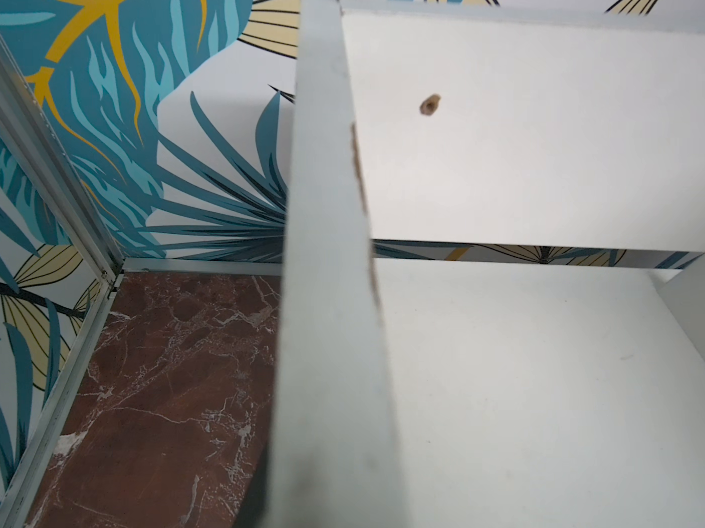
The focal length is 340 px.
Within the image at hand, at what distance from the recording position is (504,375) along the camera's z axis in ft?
0.510

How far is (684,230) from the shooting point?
6.69 inches

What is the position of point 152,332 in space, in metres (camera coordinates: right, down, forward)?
(-0.253, 0.081, 0.393)

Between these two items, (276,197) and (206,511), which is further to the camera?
(276,197)

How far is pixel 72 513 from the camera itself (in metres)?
0.281

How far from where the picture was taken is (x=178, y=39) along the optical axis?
0.916ft

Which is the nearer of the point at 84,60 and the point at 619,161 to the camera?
the point at 619,161

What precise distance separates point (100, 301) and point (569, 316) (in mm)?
543

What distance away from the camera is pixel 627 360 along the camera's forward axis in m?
0.173

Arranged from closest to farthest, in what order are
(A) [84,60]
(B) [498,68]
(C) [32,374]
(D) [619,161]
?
(B) [498,68], (D) [619,161], (A) [84,60], (C) [32,374]

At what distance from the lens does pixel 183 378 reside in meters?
0.370

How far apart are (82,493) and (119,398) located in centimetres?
8.5

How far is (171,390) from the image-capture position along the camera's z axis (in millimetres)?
360

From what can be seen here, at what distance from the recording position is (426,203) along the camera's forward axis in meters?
0.144

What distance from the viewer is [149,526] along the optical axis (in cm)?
28.9

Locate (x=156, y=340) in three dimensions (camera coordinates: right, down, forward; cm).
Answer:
(-24.4, 9.0, 38.9)

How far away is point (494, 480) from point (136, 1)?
1.250ft

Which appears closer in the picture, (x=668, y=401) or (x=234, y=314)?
(x=668, y=401)

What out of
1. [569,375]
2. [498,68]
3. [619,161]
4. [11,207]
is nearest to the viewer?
[498,68]

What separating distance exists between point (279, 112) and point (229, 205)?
0.140 m

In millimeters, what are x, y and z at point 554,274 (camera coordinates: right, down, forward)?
(105, 5, 198)

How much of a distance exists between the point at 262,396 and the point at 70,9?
0.389 meters

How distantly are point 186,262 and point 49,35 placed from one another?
289 mm
